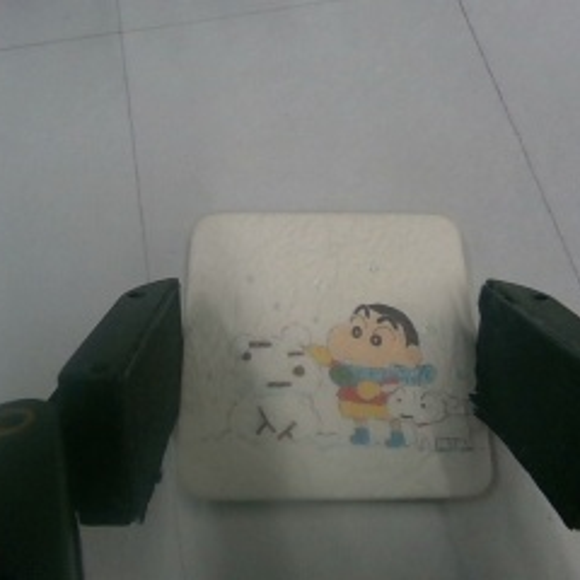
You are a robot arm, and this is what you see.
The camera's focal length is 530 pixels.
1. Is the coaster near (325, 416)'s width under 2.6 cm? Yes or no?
no
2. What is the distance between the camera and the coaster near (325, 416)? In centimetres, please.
about 8.5 cm
